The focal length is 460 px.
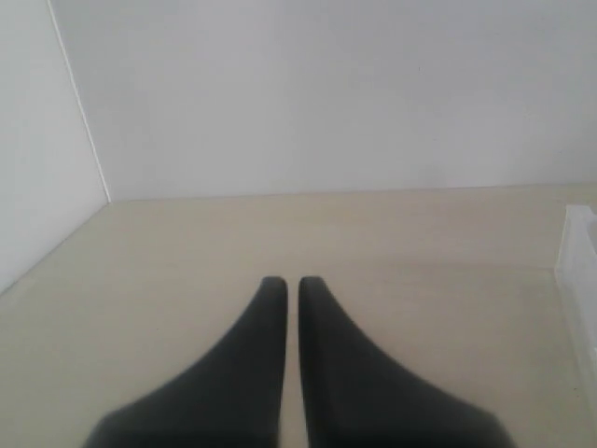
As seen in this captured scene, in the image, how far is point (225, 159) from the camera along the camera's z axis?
65.4cm

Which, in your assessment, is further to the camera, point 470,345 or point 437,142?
point 437,142

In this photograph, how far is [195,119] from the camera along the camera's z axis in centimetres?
62.9

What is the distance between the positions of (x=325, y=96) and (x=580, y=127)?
320 mm

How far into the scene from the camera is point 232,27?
1.850 feet

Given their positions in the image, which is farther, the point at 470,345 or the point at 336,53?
the point at 336,53

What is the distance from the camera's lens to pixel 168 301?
46.9 centimetres

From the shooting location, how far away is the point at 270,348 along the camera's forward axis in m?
0.078

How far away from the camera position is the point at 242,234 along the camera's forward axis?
579 millimetres

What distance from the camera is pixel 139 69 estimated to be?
60.4 cm

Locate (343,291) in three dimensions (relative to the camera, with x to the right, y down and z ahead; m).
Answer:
(0.047, 0.088, 0.456)

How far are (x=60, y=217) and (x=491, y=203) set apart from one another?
1.832 feet

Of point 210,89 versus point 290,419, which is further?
point 210,89

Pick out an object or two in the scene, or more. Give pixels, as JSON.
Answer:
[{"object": "clear box", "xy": [578, 257]}]

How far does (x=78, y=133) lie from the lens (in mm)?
638

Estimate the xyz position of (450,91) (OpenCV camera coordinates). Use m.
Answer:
(0.190, -0.139, 0.572)

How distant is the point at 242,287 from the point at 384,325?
6.03 inches

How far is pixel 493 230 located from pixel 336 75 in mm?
265
